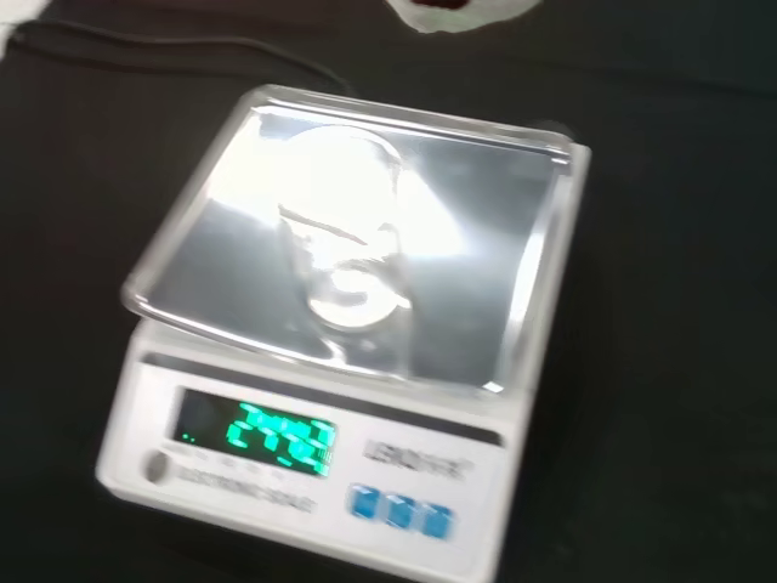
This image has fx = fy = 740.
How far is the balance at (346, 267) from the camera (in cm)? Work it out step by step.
True size ≈ 22.9 cm
Edge pixels: (284, 542), (383, 105)
Size in pixels = √((383 - 284)² + (542 - 105)²) = 448 px
Depth = focal length × true size / size in pixels = 740 × 22.9 / 448 = 37.8 cm
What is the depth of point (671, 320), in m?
0.408
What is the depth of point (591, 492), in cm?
35.8
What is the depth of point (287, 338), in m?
0.333
